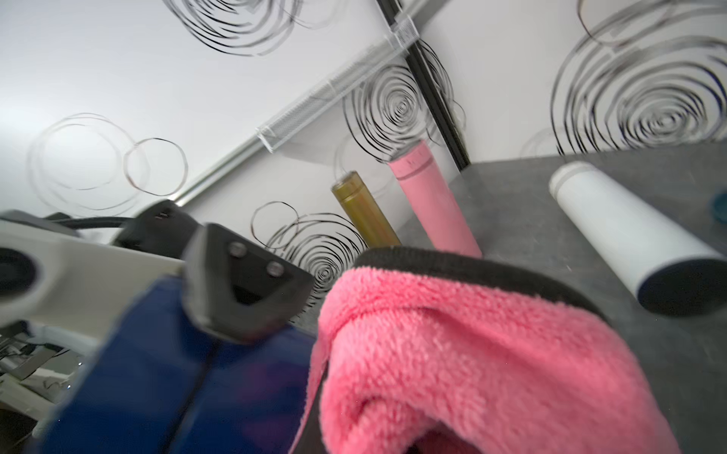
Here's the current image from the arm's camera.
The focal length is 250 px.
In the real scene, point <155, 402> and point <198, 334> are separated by 2cm, point to point.
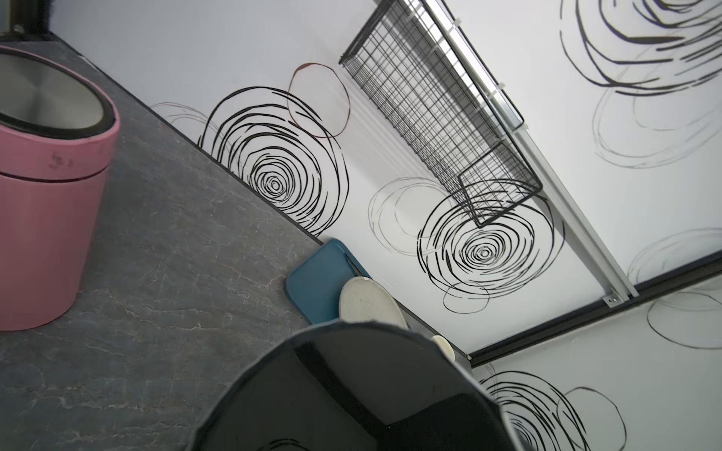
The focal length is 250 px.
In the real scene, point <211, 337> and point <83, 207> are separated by 21cm, point to point.
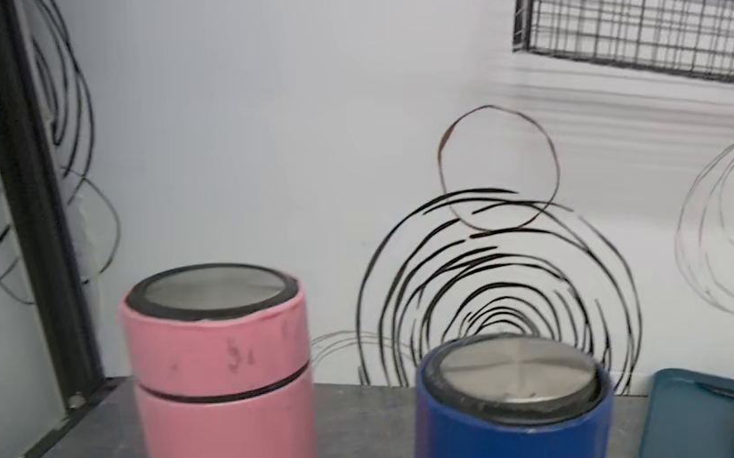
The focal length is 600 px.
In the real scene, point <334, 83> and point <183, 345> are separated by 43cm, point to point.
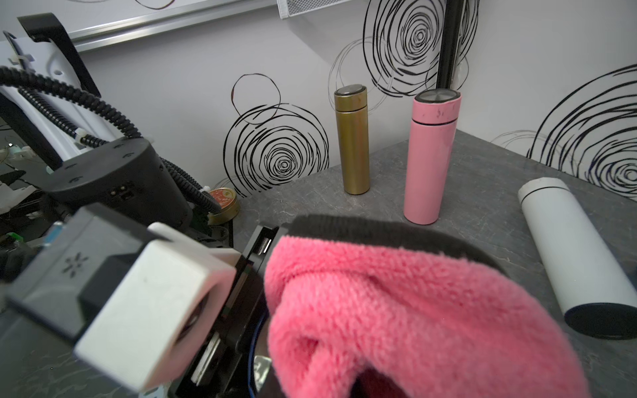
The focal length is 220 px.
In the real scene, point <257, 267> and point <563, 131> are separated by 70cm, point to point.
